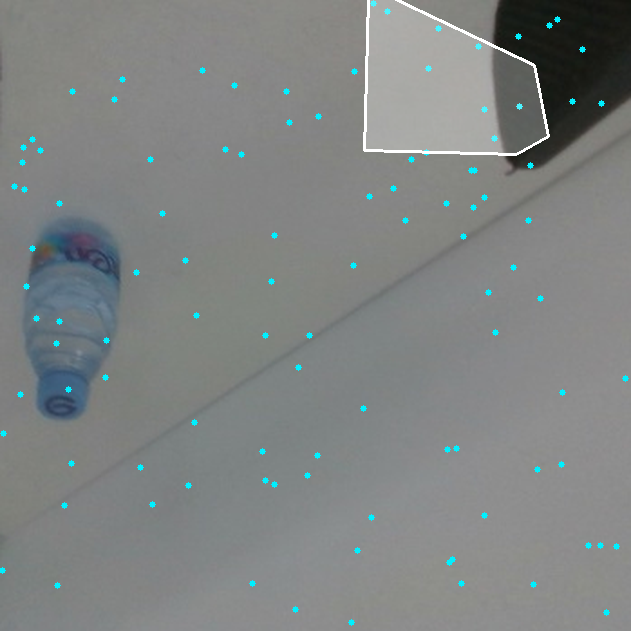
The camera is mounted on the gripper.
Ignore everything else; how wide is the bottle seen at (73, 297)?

approximately 0.061 m

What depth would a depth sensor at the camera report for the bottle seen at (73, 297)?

approximately 0.549 m

